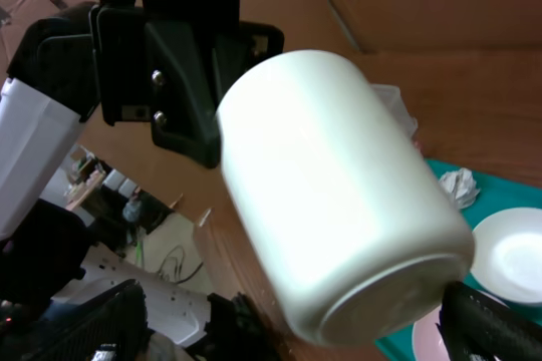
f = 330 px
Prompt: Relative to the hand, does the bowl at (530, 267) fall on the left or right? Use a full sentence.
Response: In the photo, the bowl at (530, 267) is found to the right of the gripper.

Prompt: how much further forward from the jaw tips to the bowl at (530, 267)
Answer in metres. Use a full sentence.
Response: The approach-axis offset between the TCP and the bowl at (530, 267) is 0.241 m.

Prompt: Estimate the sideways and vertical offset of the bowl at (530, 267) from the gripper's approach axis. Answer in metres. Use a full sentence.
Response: The sideways and vertical offset from the gripper's axis to the bowl at (530, 267) is 0.287 m to the right and 0.188 m down.

